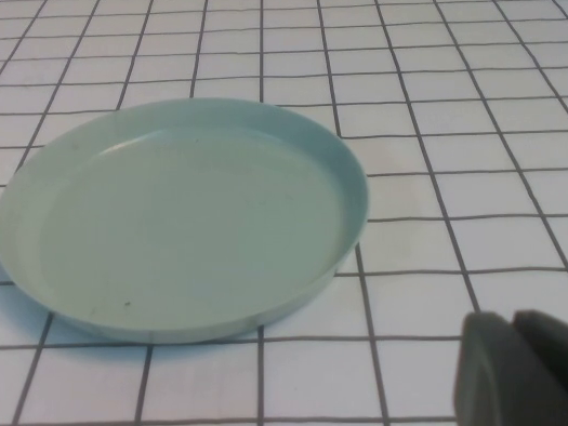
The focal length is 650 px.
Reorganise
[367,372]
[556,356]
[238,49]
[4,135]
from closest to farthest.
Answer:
[556,356] → [367,372] → [4,135] → [238,49]

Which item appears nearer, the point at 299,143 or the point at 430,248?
the point at 430,248

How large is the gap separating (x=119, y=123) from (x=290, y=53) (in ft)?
0.592

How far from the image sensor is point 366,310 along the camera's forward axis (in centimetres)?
30.2

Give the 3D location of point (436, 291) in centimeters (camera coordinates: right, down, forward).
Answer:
(7.2, 3.7, 31.1)

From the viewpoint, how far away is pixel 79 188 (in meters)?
0.372

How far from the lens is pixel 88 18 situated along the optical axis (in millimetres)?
604

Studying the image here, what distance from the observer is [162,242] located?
0.337m

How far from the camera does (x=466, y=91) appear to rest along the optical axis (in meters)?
0.466

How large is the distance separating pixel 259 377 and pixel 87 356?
3.05 inches

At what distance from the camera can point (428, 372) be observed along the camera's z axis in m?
0.273

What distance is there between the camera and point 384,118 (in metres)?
0.440

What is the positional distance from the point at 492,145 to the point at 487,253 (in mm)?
103

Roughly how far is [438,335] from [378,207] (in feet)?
0.314

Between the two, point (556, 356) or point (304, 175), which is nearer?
point (556, 356)

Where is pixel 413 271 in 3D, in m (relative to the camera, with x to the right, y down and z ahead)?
(0.063, 0.029, 0.322)

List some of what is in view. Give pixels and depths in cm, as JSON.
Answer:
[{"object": "blue-green plate", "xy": [183, 215], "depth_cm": 35.3}]

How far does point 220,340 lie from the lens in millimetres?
290
